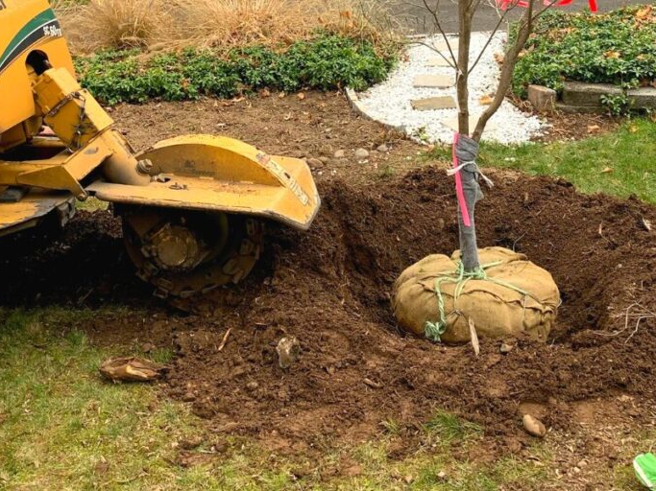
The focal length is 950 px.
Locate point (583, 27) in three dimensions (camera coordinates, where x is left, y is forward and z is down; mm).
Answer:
(-2376, 8955, -2034)

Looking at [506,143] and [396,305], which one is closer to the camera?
[396,305]

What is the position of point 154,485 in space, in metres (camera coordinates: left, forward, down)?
(0.66, 3.57, 0.91)

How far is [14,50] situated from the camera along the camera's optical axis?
440cm

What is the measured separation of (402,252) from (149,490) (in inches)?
91.5

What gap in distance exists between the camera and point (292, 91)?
8.42 m

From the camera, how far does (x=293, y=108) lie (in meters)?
8.08

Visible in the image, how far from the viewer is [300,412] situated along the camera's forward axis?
155 inches

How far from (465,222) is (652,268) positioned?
1.02 meters

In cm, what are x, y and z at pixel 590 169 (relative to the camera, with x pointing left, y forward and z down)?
(-178, 653, -52)

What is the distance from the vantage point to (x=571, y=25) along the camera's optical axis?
9.12 m

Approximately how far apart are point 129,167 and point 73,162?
32 cm

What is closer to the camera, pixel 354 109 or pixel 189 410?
pixel 189 410

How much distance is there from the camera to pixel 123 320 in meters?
4.79

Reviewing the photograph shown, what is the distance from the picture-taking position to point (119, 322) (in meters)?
4.78

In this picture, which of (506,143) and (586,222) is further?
(506,143)

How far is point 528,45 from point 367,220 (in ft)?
13.0

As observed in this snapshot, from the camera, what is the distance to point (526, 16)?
416 cm

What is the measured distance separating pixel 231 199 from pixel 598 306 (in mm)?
1814

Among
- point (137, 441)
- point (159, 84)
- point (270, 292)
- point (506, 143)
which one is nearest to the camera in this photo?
point (137, 441)

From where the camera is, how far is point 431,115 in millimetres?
7686

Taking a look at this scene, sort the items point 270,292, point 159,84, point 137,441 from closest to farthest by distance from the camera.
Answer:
point 137,441 < point 270,292 < point 159,84

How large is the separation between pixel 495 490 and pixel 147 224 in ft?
7.03
